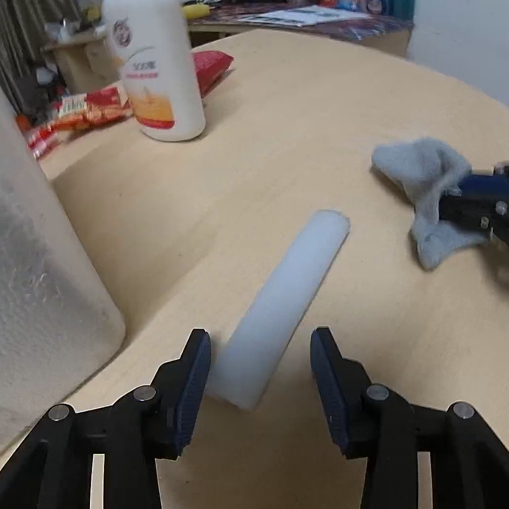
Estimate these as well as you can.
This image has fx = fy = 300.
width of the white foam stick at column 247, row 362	2.4 cm
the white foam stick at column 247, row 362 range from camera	12.7 cm
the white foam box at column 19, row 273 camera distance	6.6 cm
